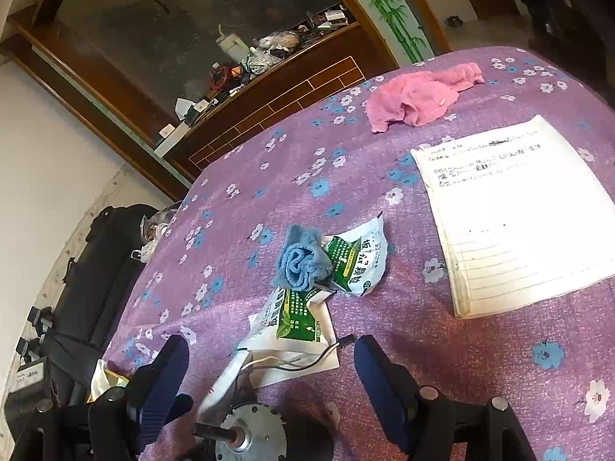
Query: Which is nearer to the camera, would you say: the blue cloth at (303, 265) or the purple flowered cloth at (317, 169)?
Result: blue cloth
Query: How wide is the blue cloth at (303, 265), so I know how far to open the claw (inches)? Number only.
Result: 1.4
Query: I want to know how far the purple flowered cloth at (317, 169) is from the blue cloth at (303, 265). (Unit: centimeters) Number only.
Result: 20.0
